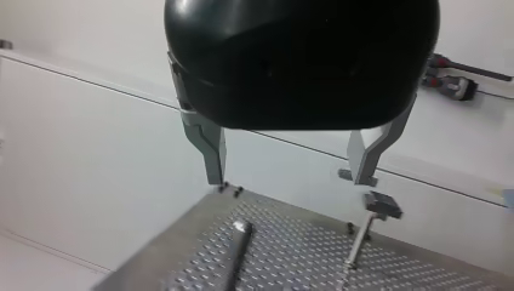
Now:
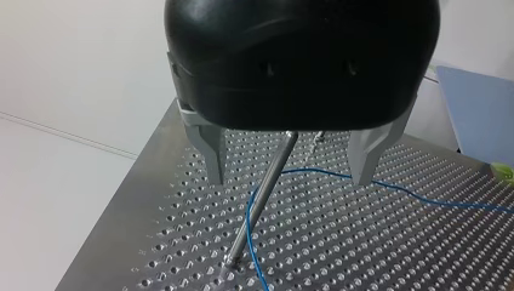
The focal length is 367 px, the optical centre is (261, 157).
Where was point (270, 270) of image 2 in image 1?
out of view
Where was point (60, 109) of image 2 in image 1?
[102, 244]
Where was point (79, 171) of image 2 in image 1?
out of view
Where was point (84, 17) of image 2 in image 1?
[134, 155]
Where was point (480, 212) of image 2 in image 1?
out of view
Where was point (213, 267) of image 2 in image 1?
out of view
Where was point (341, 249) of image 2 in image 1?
out of view
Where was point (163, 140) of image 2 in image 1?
[147, 261]
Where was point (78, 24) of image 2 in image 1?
[128, 162]
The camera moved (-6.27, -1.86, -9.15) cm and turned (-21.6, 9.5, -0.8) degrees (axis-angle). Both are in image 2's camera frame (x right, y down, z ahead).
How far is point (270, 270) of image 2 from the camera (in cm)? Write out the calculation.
In image 1: out of view, so can't triangulate
Estimated depth ≈ 37.1 cm
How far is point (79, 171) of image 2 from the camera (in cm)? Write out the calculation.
In image 1: out of view, so can't triangulate
Estimated depth ≈ 129.0 cm
